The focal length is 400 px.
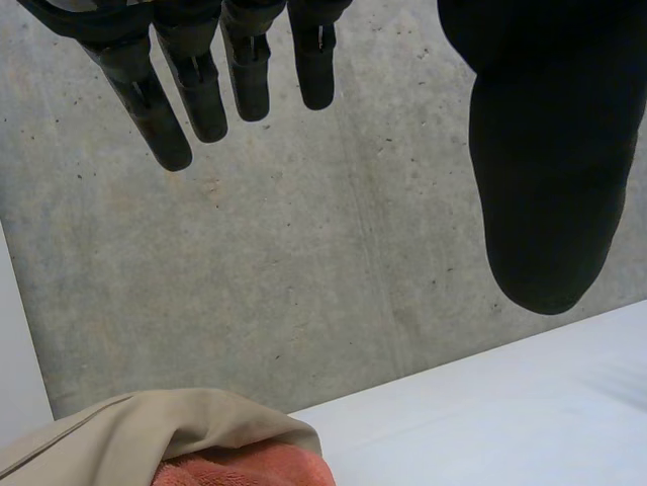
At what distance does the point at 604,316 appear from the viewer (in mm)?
783

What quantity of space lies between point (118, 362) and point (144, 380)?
0.162 feet

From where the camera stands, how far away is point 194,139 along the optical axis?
662 mm

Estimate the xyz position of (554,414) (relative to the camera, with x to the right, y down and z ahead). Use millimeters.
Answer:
(290, 212, 496)

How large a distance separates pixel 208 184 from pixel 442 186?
0.421m

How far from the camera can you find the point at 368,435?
1.845 feet

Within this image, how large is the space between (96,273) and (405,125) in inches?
23.21

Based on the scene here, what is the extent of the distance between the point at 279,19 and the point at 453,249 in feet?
1.685

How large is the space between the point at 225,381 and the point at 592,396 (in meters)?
0.544

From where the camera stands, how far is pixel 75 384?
63.2cm

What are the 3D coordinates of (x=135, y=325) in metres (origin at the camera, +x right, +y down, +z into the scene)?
(-0.309, 0.130, 0.648)

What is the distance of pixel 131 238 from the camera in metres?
0.645

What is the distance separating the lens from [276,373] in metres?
0.687

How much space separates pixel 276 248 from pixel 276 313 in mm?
112

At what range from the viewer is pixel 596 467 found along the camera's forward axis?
0.391 m

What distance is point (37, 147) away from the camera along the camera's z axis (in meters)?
0.619

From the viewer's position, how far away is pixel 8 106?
61.1 cm

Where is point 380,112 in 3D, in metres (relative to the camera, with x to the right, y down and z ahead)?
(0.102, -0.242, 0.719)
